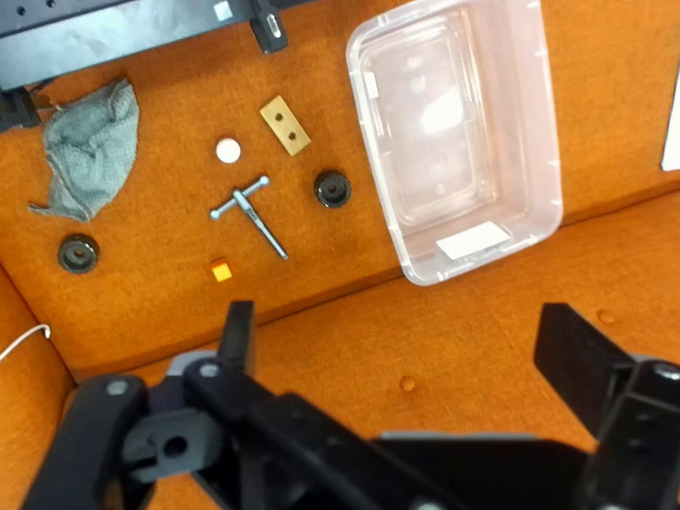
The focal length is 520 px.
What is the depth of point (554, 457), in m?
0.09
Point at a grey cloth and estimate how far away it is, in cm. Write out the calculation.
Position in the image: (93, 128)
Endpoints: (74, 219), (101, 89)
Size in pixels = √((101 - 74)² + (219 - 89)²) = 133 px
Physical size ≈ 20.0 cm
Depth = focal length · physical size / size in pixels = 520 · 20.0 / 133 = 78.2 cm
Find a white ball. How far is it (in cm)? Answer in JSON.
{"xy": [228, 146], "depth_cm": 78.6}
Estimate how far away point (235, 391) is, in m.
0.11
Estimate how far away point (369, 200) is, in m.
0.89
